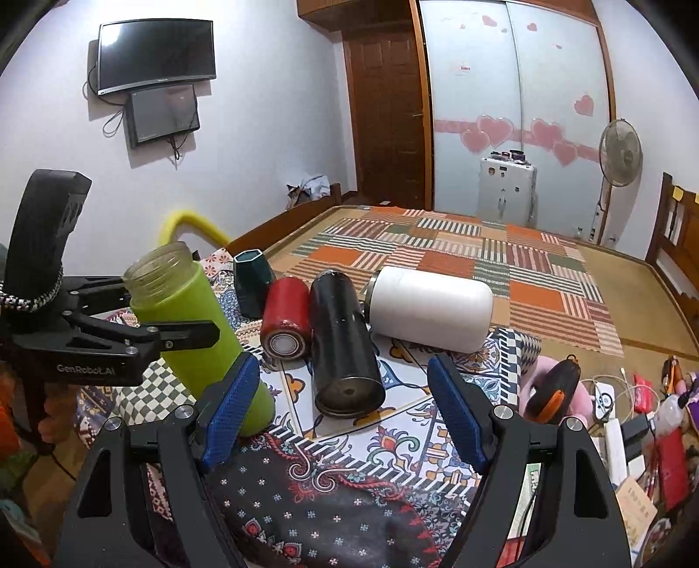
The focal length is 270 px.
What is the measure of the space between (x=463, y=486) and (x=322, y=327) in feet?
0.671

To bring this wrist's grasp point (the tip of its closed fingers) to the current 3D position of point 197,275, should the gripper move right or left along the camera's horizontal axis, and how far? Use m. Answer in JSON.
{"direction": "left", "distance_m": 0.093}

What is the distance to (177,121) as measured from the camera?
38.19 inches

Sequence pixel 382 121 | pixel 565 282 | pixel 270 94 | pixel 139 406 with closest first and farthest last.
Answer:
pixel 139 406
pixel 565 282
pixel 270 94
pixel 382 121

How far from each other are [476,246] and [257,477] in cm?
101.0

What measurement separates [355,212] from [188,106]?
1090mm

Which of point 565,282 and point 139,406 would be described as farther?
point 565,282

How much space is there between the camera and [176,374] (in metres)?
0.173

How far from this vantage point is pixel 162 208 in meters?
1.121

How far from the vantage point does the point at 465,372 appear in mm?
268

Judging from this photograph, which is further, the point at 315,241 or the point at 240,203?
the point at 240,203

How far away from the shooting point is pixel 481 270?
791mm

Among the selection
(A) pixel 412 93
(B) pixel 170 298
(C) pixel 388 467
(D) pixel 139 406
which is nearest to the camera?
(B) pixel 170 298

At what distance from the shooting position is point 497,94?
1.297 metres

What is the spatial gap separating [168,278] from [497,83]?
2184 millimetres

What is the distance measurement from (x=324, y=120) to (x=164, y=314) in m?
2.651

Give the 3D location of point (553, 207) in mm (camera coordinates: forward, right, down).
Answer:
(1500, 1594, -619)

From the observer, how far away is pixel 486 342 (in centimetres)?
29.9

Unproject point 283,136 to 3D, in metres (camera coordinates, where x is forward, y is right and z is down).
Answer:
(1.808, -0.447, -1.184)

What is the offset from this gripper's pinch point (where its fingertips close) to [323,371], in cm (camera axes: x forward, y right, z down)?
(9.6, -1.7, 3.3)

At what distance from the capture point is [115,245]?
92.6 centimetres

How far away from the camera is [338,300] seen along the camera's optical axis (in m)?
0.309

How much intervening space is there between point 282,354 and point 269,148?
185.0 centimetres

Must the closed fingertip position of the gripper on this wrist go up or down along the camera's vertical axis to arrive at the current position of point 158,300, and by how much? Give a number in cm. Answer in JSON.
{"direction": "up", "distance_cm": 3.0}

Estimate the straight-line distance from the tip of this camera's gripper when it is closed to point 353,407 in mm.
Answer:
131

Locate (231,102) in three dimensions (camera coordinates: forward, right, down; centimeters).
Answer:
(129.4, -69.2, -117.9)

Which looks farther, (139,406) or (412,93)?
(412,93)
